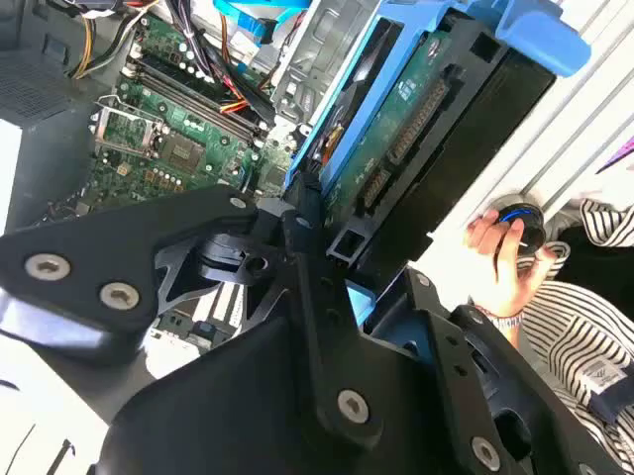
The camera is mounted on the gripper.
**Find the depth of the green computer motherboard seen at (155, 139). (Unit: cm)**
Around 44.8 centimeters

